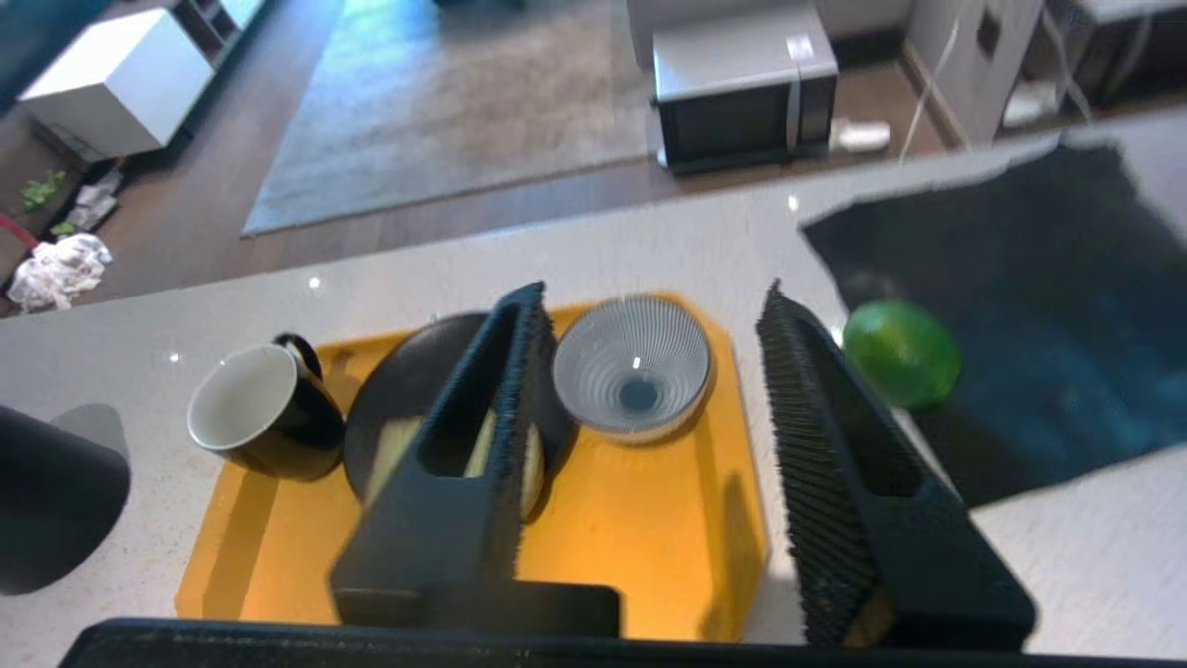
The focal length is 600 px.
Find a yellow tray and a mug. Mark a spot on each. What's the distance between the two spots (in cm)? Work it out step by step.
Yellow tray: pixel (649, 527), depth ≈ 41.9 cm
Mug: pixel (236, 420), depth ≈ 46.9 cm
Difference in the image plane ≈ 32.7 cm
Depth difference = 46.9 - 41.9 = 5.0 cm
Straight-line distance = √(difference in the image plane² + depth difference²) = √(32.7² + 5.0²) = 33.1 cm
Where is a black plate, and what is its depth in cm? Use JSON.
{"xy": [410, 377], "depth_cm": 52.3}
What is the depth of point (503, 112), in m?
2.193
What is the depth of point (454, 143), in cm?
214.6
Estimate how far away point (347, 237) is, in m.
1.965
